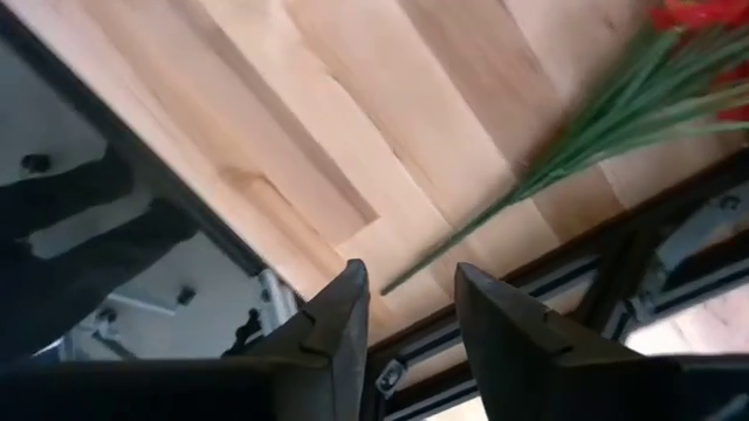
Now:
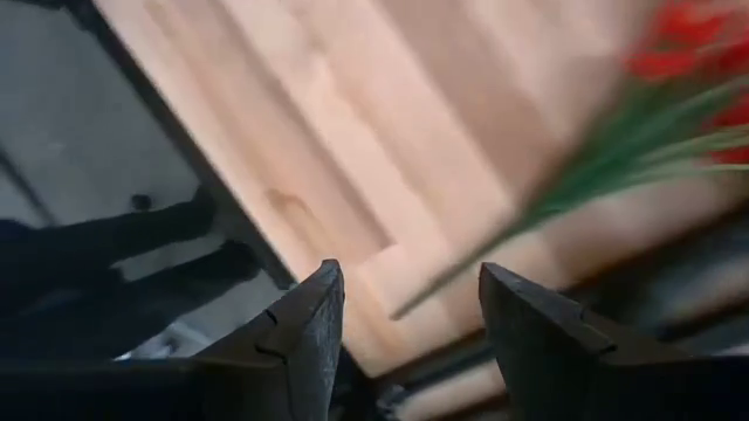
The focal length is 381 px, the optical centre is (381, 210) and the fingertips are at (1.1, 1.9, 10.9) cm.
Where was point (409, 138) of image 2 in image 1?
[393, 100]
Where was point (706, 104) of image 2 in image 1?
[728, 56]
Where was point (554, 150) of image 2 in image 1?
[555, 112]
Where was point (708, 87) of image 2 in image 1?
[736, 38]
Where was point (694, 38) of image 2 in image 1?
out of view
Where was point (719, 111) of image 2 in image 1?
[738, 64]
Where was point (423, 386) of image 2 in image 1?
[415, 359]
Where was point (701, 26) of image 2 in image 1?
out of view
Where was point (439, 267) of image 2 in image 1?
[429, 240]
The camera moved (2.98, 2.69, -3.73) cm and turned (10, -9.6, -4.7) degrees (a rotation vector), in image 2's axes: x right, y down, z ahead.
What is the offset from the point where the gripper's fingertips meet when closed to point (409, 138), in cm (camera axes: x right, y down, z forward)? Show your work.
Match in image 1: (393, 100)
Lens distortion: small
Without the rotation = (393, 100) rotated by (-10, 9.6, 4.7) degrees = (463, 172)
Shift in x = 463 - 409 = 54 px
Pixels from centre = 463 - 381 = 82 px
Depth = (focal length * move right - pixels from centre * move ahead) / shift = (381 * 2.98 - 82 * (-3.73)) / 54 = (1135.38 - (-305.86)) / 54 = 1441.24 / 54 = 26.7 cm
Right of the camera = (x - centre x) * depth / focal length = (409 - 381) * 26.7 / 381 = 2.0 cm
Down from the camera = (y - centre y) * depth / focal length = (138 - 210) * 26.7 / 381 = -5.0 cm
From the fingertips = (right, down, depth) - fingertips = (2.0, -5.0, 26.7) - (1.1, 1.9, 10.9) = (0.9, -6.9, 15.8) cm
Would closing now pinch that exact spot? no
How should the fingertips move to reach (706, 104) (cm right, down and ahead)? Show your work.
Match in image 1: (728, 56)
Lens distortion: small
Without the rotation = (728, 56) rotated by (-10, 9.6, 4.7) degrees = (854, 142)
Shift in x = 854 - 706 = 148 px
Pixels from centre = 854 - 381 = 473 px
Depth = (focal length * move right - pixels from centre * move ahead) / shift = (381 * 2.98 - 473 * (-3.73)) / 148 = (1135.38 - (-1764.29)) / 148 = 2899.67 / 148 = 19.6 cm
Right of the camera ≈ 17.0 cm
Down from the camera ≈ -5.5 cm
From the fingertips = (right, down, depth) - fingertips = (17.0, -5.5, 19.6) - (1.1, 1.9, 10.9) = (15.9, -7.4, 8.7) cm
Would closing now pinch that exact spot? no
